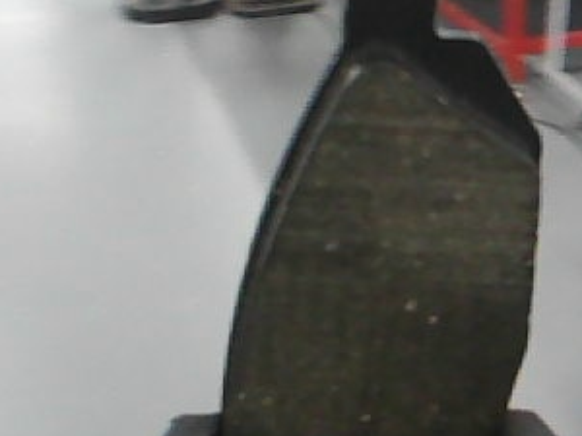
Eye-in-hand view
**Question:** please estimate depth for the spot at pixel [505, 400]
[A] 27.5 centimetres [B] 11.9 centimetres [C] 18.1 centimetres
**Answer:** [B]

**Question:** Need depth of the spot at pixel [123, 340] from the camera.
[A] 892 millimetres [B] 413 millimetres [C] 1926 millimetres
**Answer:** [C]

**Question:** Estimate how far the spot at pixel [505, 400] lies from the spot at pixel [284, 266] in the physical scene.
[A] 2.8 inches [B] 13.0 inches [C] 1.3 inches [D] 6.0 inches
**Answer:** [C]

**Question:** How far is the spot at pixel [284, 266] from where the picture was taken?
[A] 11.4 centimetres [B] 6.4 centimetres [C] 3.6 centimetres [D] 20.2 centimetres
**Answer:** [A]

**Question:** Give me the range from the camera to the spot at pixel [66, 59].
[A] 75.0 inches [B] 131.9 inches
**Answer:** [B]

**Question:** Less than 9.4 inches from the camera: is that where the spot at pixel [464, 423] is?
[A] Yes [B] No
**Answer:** [A]

